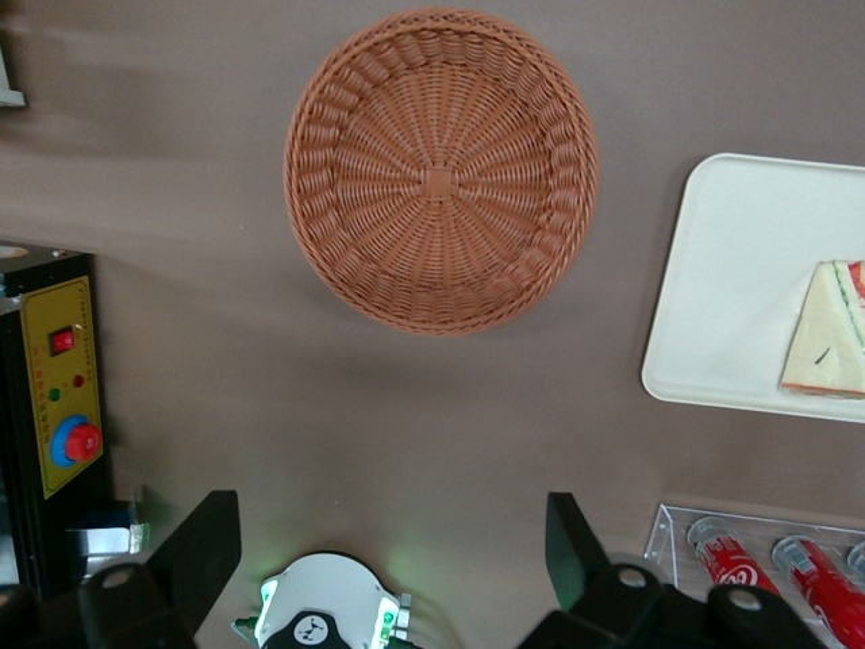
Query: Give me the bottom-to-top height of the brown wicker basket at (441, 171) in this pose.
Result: ~6.1 centimeters
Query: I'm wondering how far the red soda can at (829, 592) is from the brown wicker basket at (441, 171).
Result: ~60.2 centimeters
